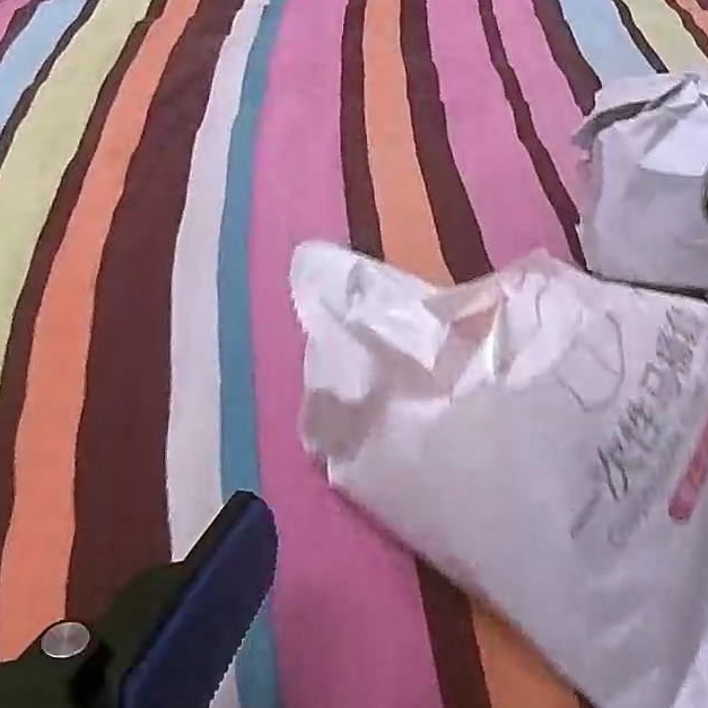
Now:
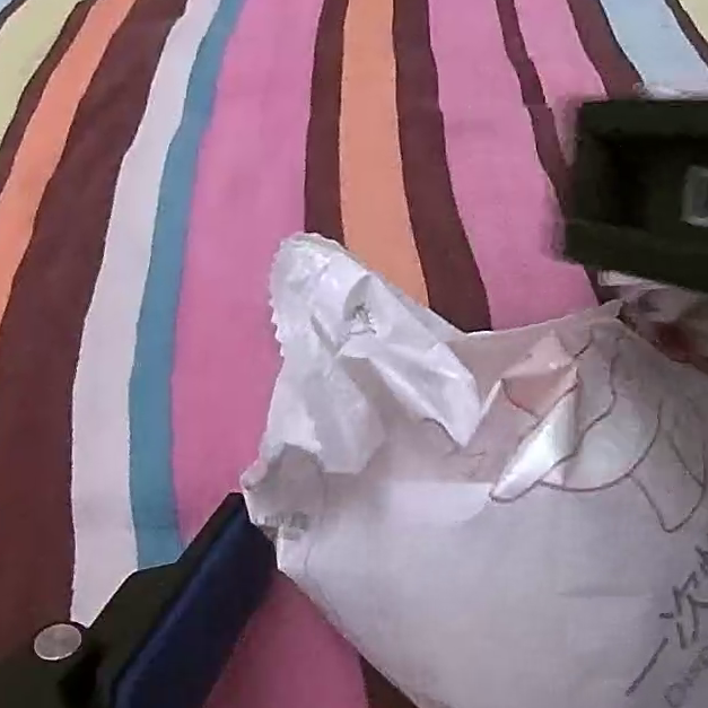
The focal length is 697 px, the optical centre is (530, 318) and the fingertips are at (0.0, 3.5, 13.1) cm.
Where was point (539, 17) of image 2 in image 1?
[517, 34]
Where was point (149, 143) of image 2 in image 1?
[215, 125]
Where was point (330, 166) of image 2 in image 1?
[359, 140]
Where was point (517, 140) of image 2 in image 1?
[503, 121]
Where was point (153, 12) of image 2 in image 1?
[204, 30]
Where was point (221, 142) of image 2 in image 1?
[275, 123]
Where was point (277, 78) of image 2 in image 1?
[314, 76]
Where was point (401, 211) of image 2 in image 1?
[416, 171]
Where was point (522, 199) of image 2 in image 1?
[508, 164]
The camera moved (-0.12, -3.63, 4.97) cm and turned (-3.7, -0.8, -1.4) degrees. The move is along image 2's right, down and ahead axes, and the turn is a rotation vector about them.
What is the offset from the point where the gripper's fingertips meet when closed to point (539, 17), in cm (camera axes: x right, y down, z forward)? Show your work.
Match in image 1: (517, 34)
Lens distortion: significant, but it mostly cancels in the depth
Corrected for the turn = (517, 34) rotated by (3.7, 0.8, 1.4) degrees = (534, -20)
Shift in y = -20 - 17 = -37 px
Pixels from centre = -20 - 318 = -338 px
Depth = (focal length × move down - pixels from centre × move ahead) / shift = (697 × (-3.63) - (-338) × 4.97) / (-37) = (-2530.11 - (-1679.86)) / (-37) = -850.25 / (-37) = 23.0 cm
Right of the camera ≈ 0.3 cm
Down from the camera ≈ -10.6 cm
From the fingertips = (right, down, depth) - fingertips = (0.3, -10.6, 23.0) - (0.0, 3.5, 13.1) = (0.3, -14.1, 9.9) cm
Between the fingers? no
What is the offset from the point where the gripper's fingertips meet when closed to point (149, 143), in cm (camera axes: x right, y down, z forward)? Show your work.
Match in image 1: (215, 125)
Lens distortion: too large to triangulate
Estimated depth ≈ 15.9 cm
Right of the camera ≈ -10.0 cm
Down from the camera ≈ -4.6 cm
From the fingertips = (right, down, depth) - fingertips = (-10.0, -4.6, 15.9) - (0.0, 3.5, 13.1) = (-10.0, -8.1, 2.8) cm
Between the fingers? no
